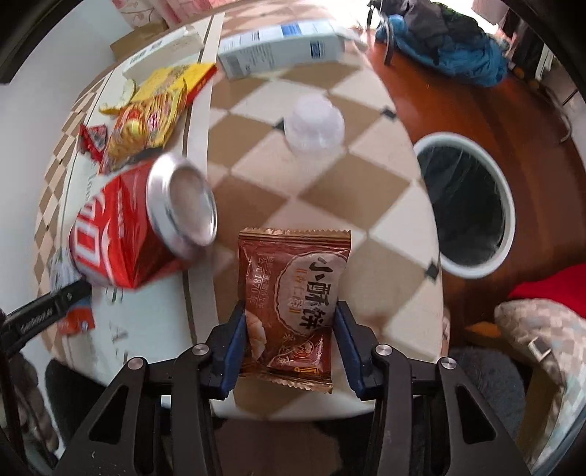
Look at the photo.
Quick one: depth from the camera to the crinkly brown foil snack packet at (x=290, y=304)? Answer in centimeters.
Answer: 10.5 cm.
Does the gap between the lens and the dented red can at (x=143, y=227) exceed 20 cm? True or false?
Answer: False.
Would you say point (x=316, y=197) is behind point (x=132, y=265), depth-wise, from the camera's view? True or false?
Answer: True.
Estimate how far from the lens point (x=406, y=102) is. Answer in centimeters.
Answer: 59.7 cm.
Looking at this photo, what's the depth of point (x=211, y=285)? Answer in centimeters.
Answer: 14.2 cm.
